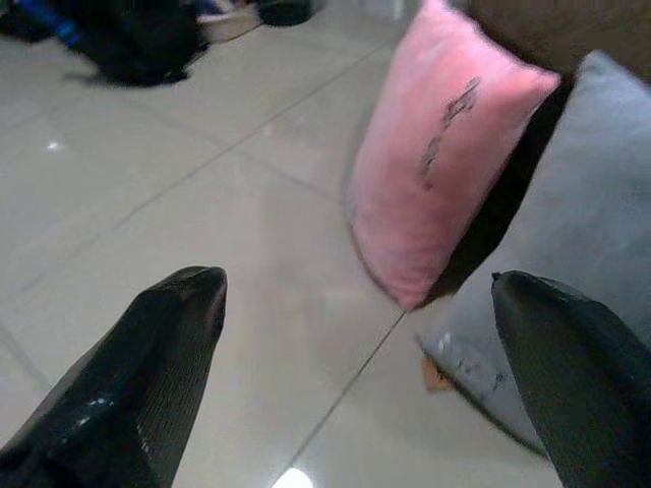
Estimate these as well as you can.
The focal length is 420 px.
Q: Which has more distance from the camera: the point at column 529, row 240 or the point at column 381, row 151?
A: the point at column 381, row 151
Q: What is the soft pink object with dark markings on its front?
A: A pillow
Q: Now find how far the point at column 336, row 216 is from the pink pillow at column 436, row 151.
A: 332 mm
Q: What is the depth value of the point at column 308, row 382?
A: 582 mm
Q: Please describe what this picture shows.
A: The picture shows a pink pillow and a grey pillow leaning against a dark brown surface on a glossy, light-coloured tiled floor, with two dark gripper fingers in the foreground and blurry dark items in the background.
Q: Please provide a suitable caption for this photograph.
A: Two pillows rest on a shiny tiled floor in front of a robotic gripper.
